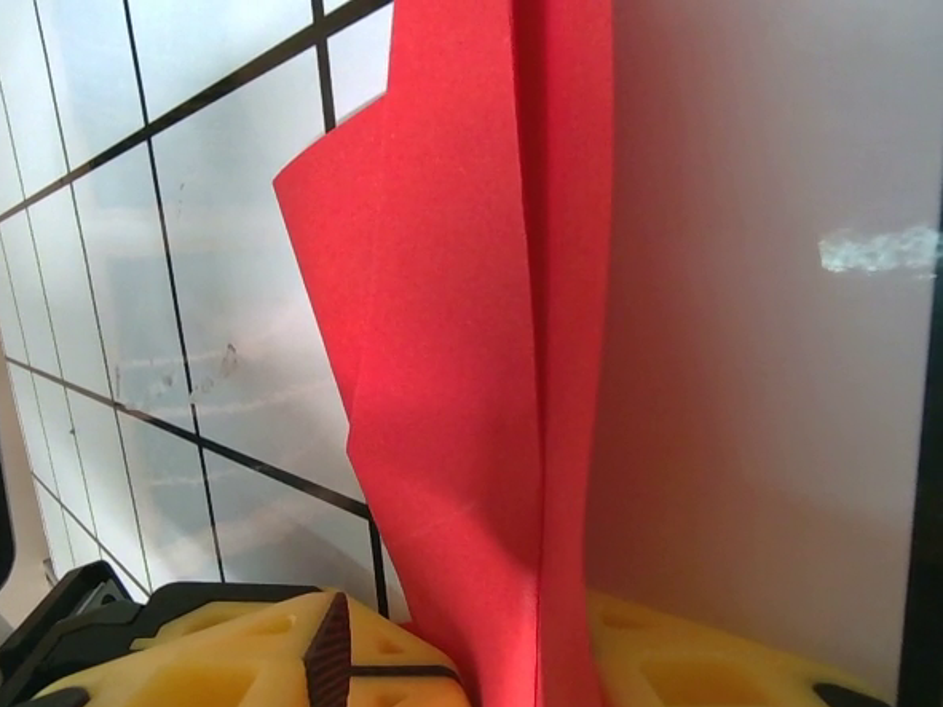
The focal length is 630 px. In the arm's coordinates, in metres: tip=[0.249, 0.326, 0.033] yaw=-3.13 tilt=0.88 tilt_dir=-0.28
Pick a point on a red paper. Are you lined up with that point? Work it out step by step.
Red paper: at (452, 254)
Where the gripper would land if lowered straight down: (522, 581)
Error right in the image: about -0.012 m
Error up in the image: about 0.053 m
Image right, in the arm's axes = (cos(yaw), sin(yaw)) = (cos(-3.13), sin(-3.13)) = (-1.000, -0.012)
Image up, in the arm's axes = (-sin(yaw), cos(yaw)) = (0.012, -1.000)
Move = error right * image right + error up * image up = -0.012 * (-1.000, -0.012) + 0.053 * (0.012, -1.000) = (0.013, -0.053) m
Target = tip + move = (0.249, 0.326) + (0.013, -0.053) = (0.262, 0.273) m
Length of the move = sqrt(0.013^2 + (-0.053)^2) = 0.055 m
Lined up (within 0.02 m)? 0.055 >= 0.02, so no
